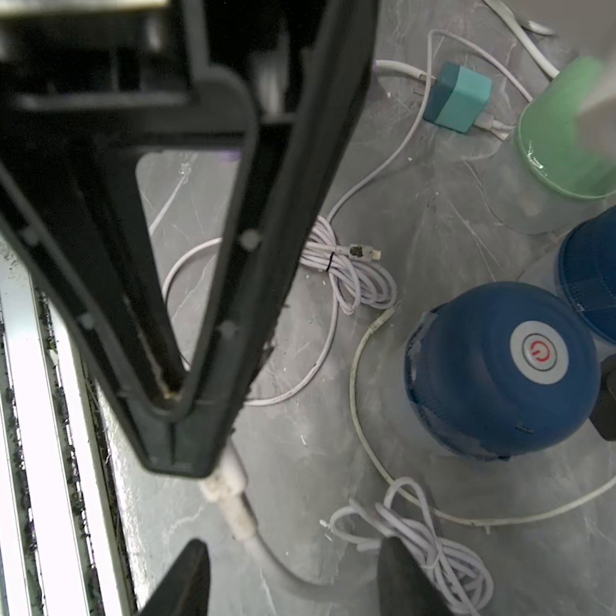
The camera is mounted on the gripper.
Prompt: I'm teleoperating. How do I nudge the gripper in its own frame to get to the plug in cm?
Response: The plug is 1.2 centimetres left, 2.4 centimetres up and 0.1 centimetres back.

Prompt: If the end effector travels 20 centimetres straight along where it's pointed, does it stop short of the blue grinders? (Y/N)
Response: N

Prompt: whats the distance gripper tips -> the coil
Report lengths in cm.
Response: 20.9 centimetres, roughly.

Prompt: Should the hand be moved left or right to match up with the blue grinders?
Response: Right, I think.

